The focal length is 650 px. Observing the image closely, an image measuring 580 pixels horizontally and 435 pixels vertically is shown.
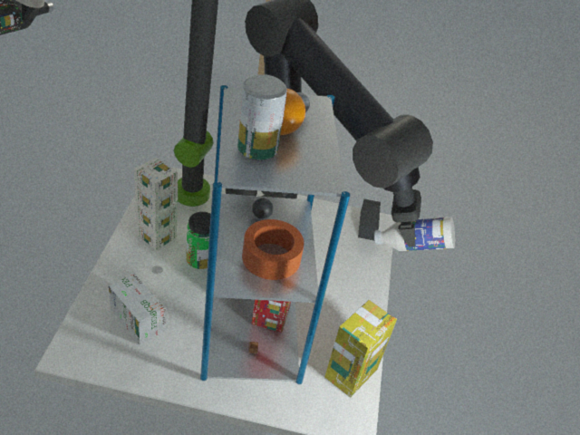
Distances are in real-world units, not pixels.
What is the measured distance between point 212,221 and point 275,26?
505 mm

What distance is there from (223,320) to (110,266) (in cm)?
30.5

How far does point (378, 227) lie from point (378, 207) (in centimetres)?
8.2

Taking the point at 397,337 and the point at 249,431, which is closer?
the point at 249,431

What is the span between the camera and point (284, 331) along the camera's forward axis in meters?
1.427

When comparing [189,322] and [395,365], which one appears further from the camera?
[395,365]

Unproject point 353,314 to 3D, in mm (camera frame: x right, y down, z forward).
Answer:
(125, 191, 1268)

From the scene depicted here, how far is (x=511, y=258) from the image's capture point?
282.2 centimetres

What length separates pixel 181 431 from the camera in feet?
6.666

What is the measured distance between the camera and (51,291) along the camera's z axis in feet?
7.770

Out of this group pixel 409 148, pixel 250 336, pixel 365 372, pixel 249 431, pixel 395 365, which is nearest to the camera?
pixel 409 148

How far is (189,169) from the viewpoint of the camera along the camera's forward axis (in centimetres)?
163.0

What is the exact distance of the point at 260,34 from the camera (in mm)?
1356

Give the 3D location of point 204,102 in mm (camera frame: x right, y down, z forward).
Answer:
(-199, -267, 1503)

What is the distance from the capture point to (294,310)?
1.475 meters

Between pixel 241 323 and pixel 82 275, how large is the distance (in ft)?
4.007

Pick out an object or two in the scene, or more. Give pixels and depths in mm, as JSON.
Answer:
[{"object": "box", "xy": [156, 202], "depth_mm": 1460}]

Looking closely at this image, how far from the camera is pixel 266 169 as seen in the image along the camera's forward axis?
3.331 feet
